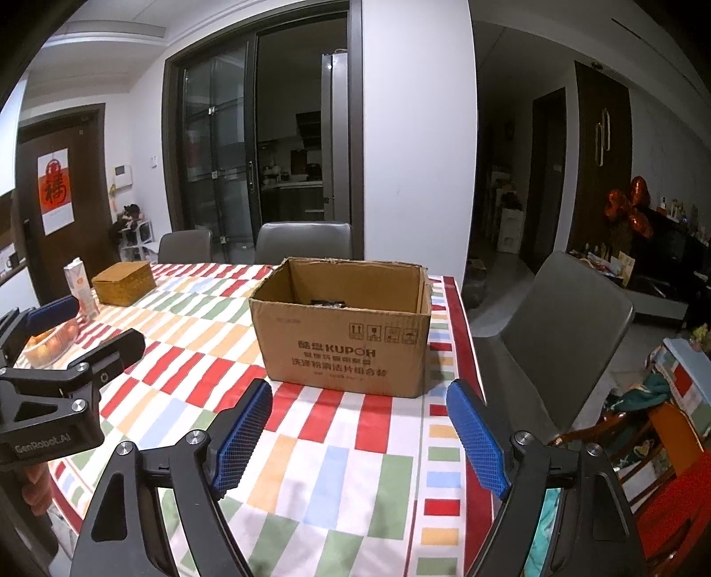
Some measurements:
What's the camera's distance to the spot at x=464, y=273?
=> 1.51 m
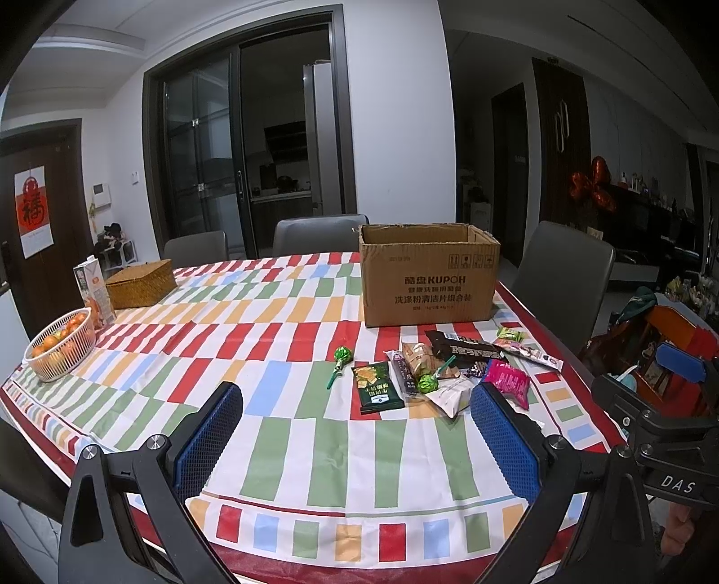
What's the camera's distance to the spot at x=275, y=494?
=> 0.22 m
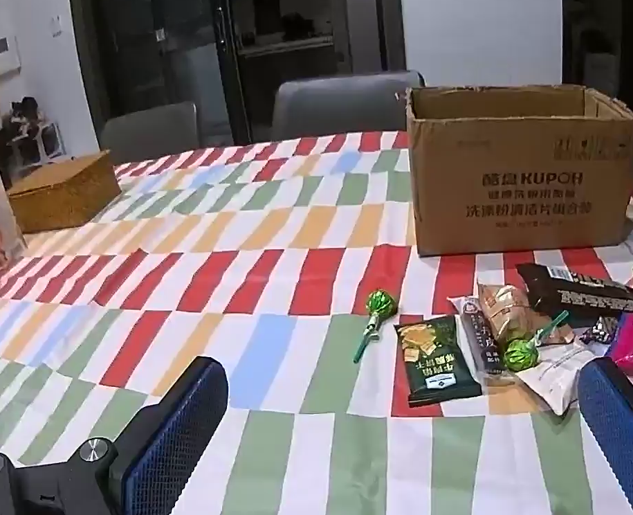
What's the camera's distance to the spot at x=548, y=461?
=> 0.22 m
